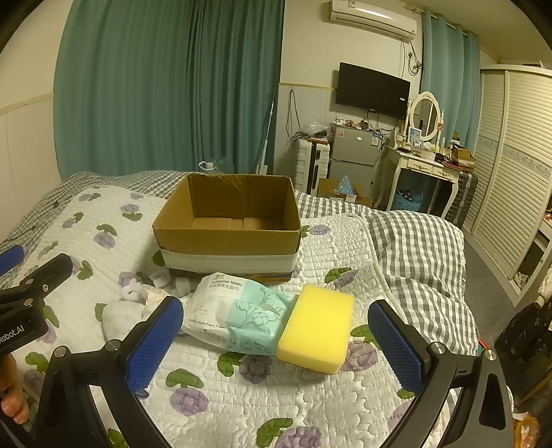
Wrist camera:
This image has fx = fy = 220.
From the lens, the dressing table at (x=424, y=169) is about 158.7 cm away.
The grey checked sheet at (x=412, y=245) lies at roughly 35.5 cm from the camera.
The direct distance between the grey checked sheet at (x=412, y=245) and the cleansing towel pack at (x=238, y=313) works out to 32.7 cm.
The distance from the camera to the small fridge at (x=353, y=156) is 172.4 cm.
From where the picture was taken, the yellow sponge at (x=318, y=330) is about 21.0 cm away.
